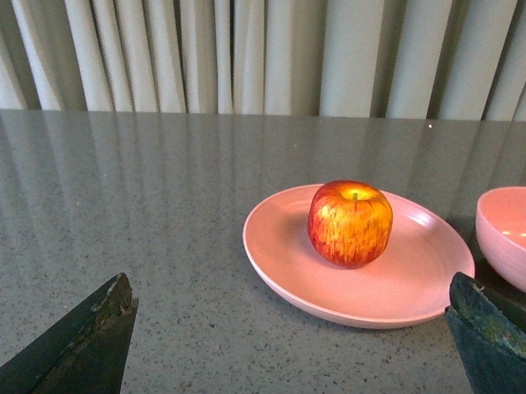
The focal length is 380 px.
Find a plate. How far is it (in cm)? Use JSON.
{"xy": [412, 284], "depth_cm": 31.6}
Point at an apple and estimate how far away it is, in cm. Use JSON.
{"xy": [350, 223], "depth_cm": 30.0}
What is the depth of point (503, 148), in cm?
60.7
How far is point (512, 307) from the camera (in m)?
0.082
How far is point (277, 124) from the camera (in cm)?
69.0
